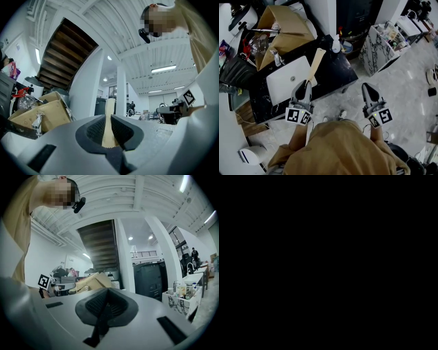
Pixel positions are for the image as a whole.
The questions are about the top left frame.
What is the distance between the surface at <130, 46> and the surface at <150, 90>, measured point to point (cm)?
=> 482.3 centimeters
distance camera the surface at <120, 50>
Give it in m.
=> 1.608 meters
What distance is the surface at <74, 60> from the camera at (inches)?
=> 56.2 inches
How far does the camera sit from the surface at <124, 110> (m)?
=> 1.331 meters
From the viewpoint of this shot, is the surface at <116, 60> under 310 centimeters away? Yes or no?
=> Yes
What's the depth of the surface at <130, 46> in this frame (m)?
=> 1.436 meters
